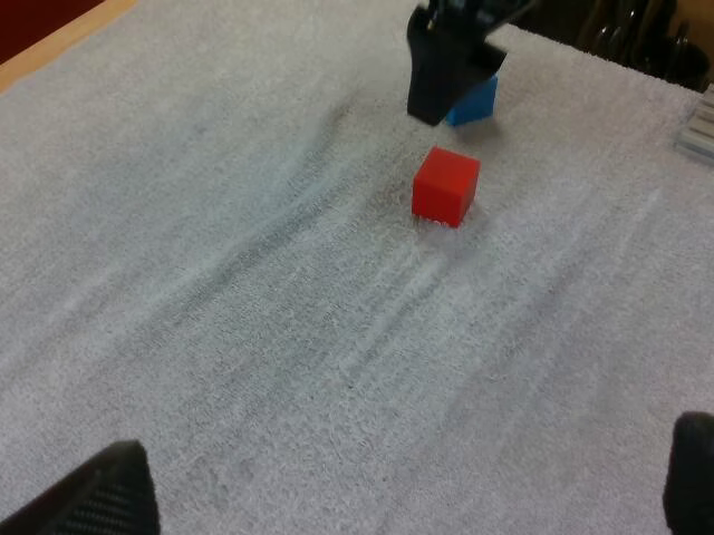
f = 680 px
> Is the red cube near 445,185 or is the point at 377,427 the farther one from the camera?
red cube near 445,185
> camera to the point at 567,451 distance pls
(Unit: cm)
40.1
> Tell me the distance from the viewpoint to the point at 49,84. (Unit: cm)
60.7
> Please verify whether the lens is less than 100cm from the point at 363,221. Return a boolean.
True
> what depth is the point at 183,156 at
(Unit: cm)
55.4
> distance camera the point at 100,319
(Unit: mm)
463
